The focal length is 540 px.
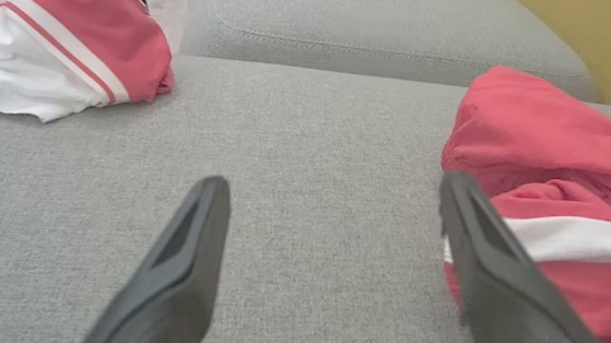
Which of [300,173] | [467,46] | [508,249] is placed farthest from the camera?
[467,46]

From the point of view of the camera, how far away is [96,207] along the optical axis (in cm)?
27.6

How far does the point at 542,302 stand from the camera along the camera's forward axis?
2.87 inches

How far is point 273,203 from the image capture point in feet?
0.971

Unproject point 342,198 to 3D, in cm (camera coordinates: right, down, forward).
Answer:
(2.2, 1.5, 30.7)

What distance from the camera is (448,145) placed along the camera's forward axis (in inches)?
12.09

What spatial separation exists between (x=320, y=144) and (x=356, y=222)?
78mm

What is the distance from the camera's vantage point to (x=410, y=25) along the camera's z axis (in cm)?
67.8

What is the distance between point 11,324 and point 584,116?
0.288 metres

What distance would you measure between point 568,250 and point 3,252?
241 millimetres

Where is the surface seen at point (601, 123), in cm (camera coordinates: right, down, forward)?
(15.7, -2.5, 27.3)

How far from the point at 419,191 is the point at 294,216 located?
3.23 inches

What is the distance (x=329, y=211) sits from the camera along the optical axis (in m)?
0.296

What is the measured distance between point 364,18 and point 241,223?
0.461 meters

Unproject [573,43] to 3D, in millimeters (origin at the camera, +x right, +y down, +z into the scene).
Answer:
(429, -206, 823)

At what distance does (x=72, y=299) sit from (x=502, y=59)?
0.601 m

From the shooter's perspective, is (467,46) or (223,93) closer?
(223,93)

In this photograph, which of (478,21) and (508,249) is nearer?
(508,249)

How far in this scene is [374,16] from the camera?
0.676 meters

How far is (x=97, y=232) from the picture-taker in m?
0.263

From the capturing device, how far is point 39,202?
10.81 inches

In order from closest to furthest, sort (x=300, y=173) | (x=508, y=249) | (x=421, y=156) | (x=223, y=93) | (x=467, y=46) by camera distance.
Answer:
(x=508, y=249), (x=300, y=173), (x=421, y=156), (x=223, y=93), (x=467, y=46)

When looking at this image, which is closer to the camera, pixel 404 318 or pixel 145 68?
pixel 404 318
